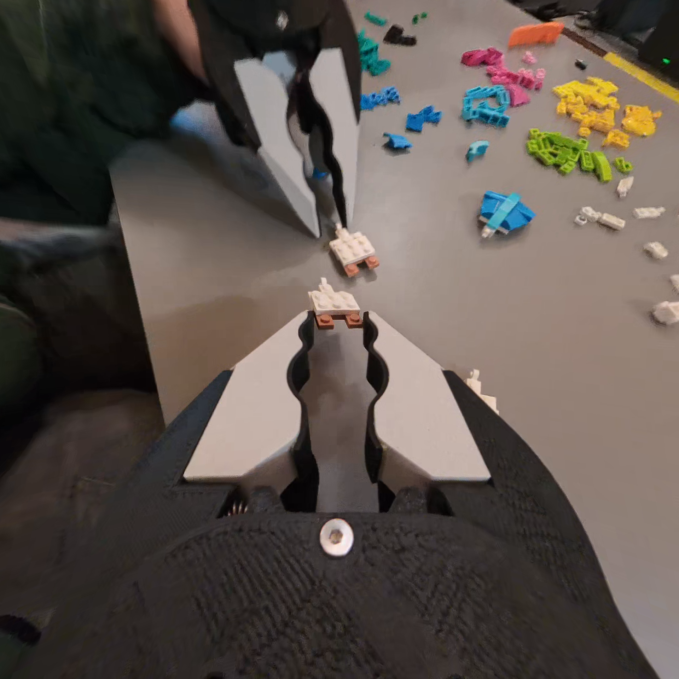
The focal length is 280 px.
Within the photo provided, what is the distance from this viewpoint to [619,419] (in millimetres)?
164

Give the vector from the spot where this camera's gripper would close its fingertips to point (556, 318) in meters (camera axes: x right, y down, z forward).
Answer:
(0.146, 0.000, 0.039)

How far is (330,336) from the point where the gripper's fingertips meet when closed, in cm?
2.9

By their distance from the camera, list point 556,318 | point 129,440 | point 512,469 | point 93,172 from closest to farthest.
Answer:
point 512,469
point 556,318
point 129,440
point 93,172

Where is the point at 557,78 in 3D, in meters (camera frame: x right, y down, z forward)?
(0.255, -0.305, 0.333)

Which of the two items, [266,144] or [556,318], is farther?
[556,318]

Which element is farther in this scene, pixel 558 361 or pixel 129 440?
pixel 129 440

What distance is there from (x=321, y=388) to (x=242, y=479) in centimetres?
10.2

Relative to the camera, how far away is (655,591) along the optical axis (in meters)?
0.131

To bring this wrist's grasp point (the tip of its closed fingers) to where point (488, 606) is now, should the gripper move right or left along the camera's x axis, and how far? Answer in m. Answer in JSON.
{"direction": "right", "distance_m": 0.022}

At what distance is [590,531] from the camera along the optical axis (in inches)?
5.50

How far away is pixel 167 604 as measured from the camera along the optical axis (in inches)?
1.68

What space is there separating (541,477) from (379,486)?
94mm

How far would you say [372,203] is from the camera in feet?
0.763

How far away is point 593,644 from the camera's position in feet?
0.129

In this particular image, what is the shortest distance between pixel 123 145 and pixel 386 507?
0.342 meters

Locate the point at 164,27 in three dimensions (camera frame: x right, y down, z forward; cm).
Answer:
(-11.1, -19.8, 18.1)

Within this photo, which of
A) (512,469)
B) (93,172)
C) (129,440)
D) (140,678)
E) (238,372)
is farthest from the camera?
(93,172)

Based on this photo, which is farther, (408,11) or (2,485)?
(408,11)

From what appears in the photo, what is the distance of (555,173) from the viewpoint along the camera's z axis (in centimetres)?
25.8

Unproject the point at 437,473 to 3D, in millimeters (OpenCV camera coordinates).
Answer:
(22, 30, 64)

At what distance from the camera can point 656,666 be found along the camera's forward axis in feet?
0.393

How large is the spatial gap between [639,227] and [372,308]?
0.237 m

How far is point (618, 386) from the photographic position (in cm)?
17.3

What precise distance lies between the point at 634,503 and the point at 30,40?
1.447ft

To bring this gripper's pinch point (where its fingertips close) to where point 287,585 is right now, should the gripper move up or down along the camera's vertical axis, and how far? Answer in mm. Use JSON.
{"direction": "down", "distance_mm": 52}

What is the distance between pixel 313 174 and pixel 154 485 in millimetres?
249
